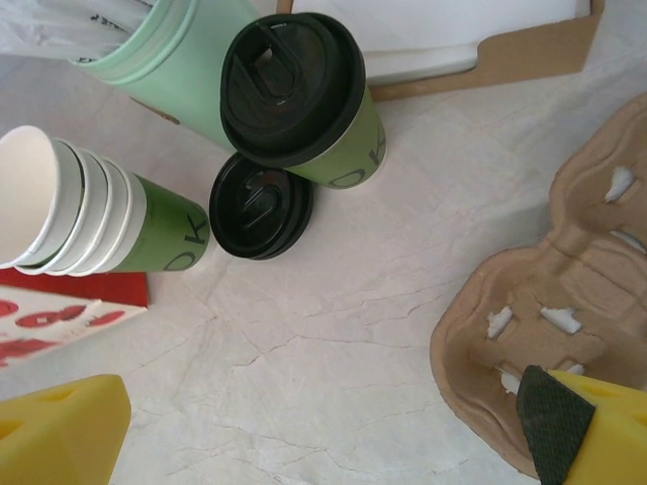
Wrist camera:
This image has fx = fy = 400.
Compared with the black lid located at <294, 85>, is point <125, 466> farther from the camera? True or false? true
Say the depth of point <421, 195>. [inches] approximately 11.5 inches
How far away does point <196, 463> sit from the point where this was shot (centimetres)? approximately 34.0 centimetres
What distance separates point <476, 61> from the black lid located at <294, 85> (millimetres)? approximately 133 millimetres
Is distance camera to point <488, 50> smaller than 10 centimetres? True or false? false
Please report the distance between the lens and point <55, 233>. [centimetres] approximately 22.4 centimetres
